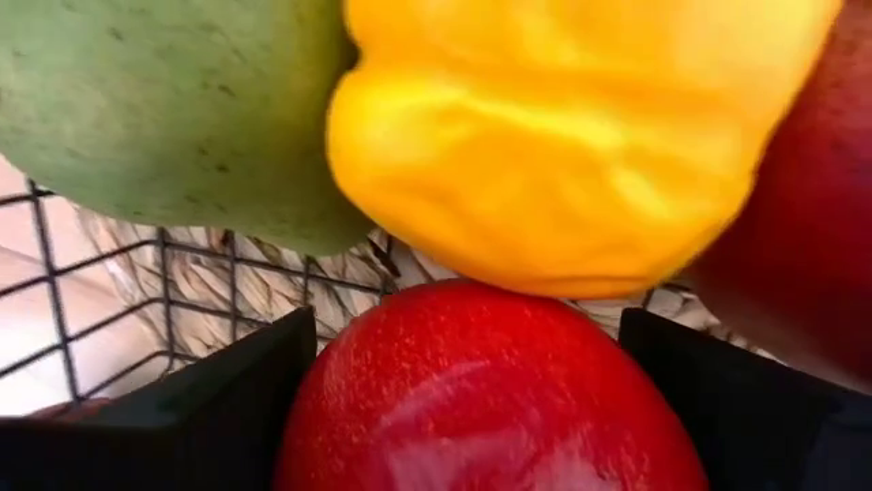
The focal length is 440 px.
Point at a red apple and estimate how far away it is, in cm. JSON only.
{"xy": [470, 393], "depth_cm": 6.6}
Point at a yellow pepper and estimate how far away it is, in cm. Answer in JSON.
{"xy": [552, 124], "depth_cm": 6.0}
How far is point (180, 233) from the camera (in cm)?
16.9
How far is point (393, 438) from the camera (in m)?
0.064
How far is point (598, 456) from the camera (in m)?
0.063
